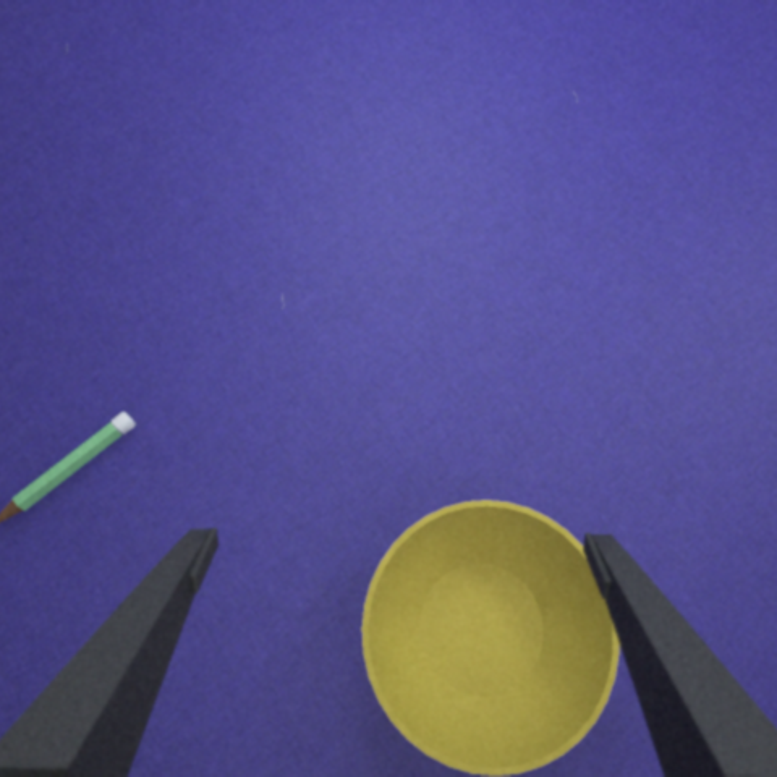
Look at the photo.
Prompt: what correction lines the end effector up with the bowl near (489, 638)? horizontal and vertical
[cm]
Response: About 4.5cm right and 15.0cm down.

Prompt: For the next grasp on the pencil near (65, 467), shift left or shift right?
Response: Pretty sure it's left.

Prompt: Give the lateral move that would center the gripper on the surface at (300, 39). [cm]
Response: Around 7.6cm left.

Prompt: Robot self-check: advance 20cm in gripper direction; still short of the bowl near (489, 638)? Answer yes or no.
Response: no

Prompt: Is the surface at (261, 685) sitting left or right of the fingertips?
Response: Should be left.

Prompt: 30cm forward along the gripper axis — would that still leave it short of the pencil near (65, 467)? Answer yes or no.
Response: no

